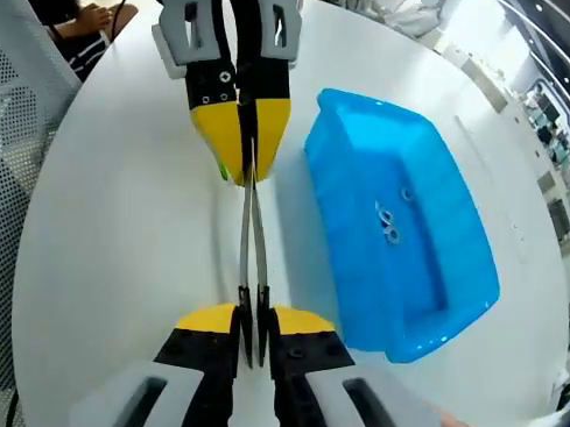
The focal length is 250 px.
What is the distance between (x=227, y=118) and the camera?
109 mm

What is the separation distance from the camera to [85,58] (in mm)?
442

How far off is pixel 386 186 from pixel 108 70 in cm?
29.2

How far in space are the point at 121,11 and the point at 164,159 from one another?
2.588 feet

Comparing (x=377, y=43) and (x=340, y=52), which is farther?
(x=377, y=43)

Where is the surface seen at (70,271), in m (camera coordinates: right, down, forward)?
(-0.121, 0.037, 0.099)

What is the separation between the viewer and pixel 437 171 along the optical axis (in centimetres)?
18.3

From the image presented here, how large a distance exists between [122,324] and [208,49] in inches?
5.74

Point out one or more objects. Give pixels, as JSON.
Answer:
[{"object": "tweezers", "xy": [260, 240]}]

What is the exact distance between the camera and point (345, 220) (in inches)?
5.47

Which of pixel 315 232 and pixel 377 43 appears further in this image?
pixel 377 43

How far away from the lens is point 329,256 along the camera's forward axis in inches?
6.14

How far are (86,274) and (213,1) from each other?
6.36 inches

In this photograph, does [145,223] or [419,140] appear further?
[419,140]

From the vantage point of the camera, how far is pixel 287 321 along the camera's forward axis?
0.317ft

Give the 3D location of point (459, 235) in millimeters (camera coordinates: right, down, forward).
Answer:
(142, 20, 162)

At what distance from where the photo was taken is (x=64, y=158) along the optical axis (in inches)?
4.84

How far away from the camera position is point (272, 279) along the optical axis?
138mm
